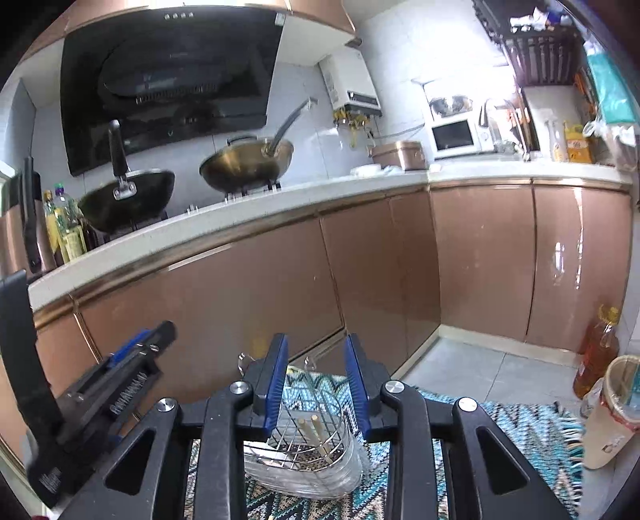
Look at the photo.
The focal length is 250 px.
[request] I wonder if pixel 417,305 is further away from the camera than pixel 240,417.
[reply] Yes
[request] What's the depth of pixel 391,244 in this frame?
[reply] 76.3 centimetres
[request] Verify: pixel 458,382 has smaller depth from the camera than pixel 347,436.
[reply] No
[request] Depth to pixel 467,271, please.
[reply] 89.2 centimetres
[request] If I'm looking through this camera, how far away is pixel 473,433?
[reply] 5.2 centimetres
[request] Find the distance between pixel 473,433 and pixel 391,244.
[reply] 75.3 centimetres
